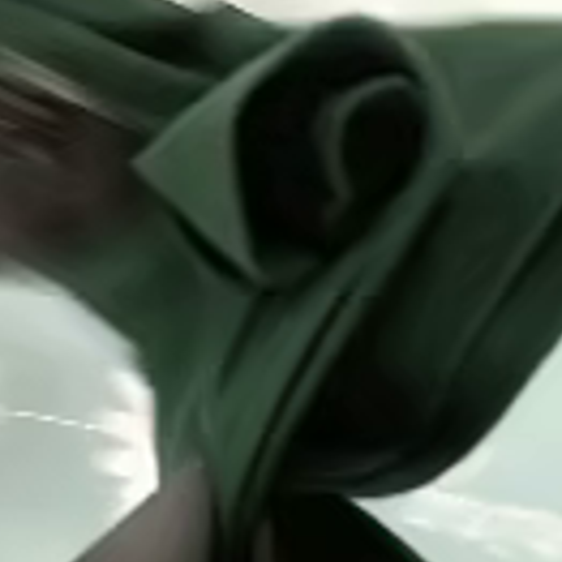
In this image, which is closer: the point at (190, 478) or the point at (336, 551)?
A: the point at (336, 551)
B: the point at (190, 478)
A
how far away is the point at (358, 559) from the camera in this shot
A: 7.5 centimeters
B: 14.0 centimeters
B
How far is the point at (92, 529) away from the point at (431, 10)?
A: 28.7 centimeters
B: 13.6 centimeters
C: 6.4 centimeters
A
Which is closer to the camera if you compare the point at (92, 529) and the point at (431, 538)?
A: the point at (92, 529)
B: the point at (431, 538)
B
From the camera's point of view, is the point at (431, 10) more than 20 centimeters away?
A: No
B: Yes
B
depth from camera for the point at (19, 555)
A: 49.3 centimeters
B: 185.0 centimeters
C: 95.5 centimeters
A
How far are the point at (431, 538) and the point at (336, 551) from each other?
A: 13.4 centimeters
B: 55.0 centimeters
C: 27.1 centimeters
C
